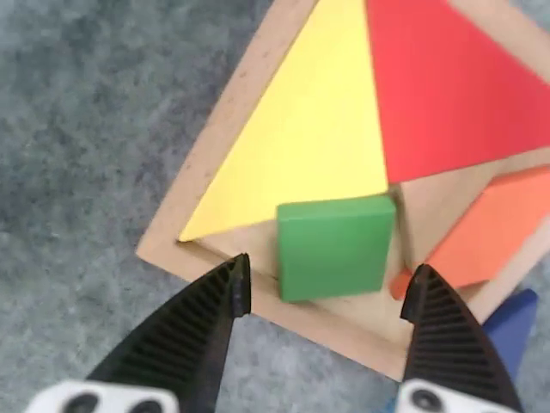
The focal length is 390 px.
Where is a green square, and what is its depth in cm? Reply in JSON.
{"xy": [336, 244], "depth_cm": 12.2}
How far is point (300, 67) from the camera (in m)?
0.107
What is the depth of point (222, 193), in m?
0.119
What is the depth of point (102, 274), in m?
0.136
